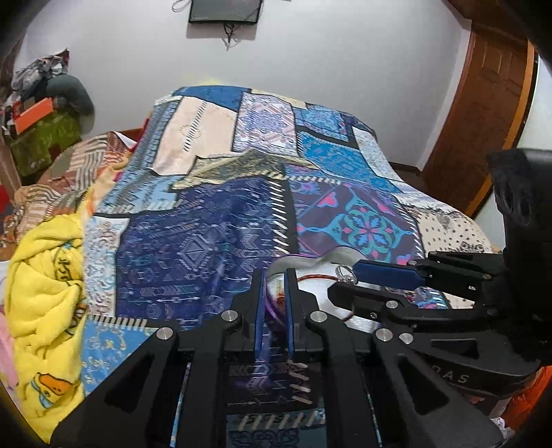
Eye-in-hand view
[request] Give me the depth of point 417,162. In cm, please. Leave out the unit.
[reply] 188.9
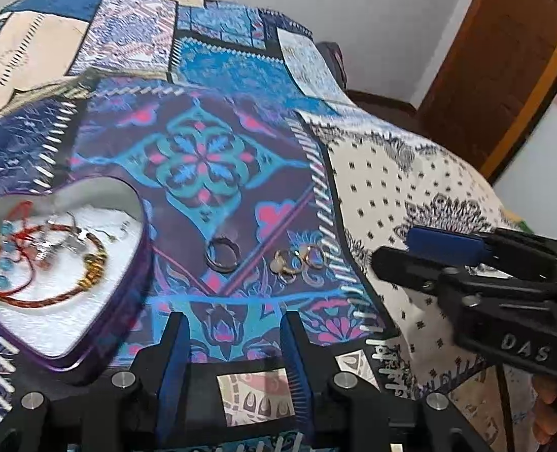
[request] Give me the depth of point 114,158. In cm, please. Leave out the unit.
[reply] 18.6
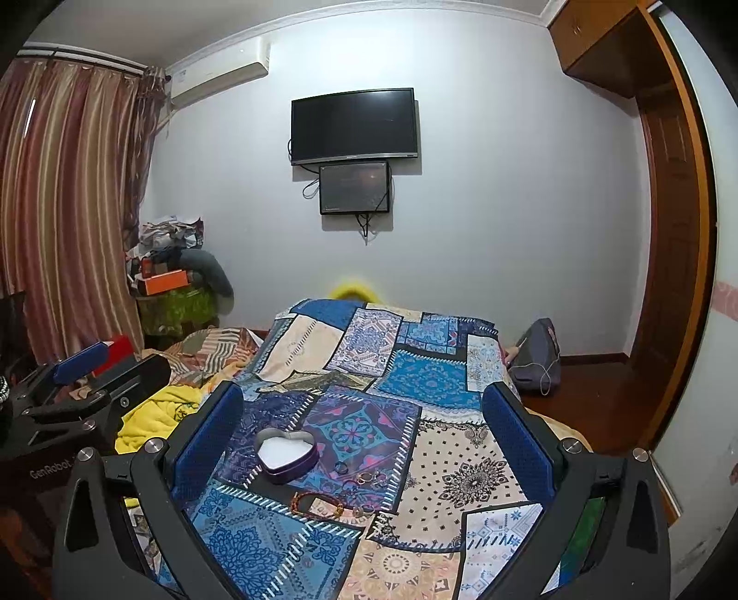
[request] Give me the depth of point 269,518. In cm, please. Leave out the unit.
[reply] 27.7
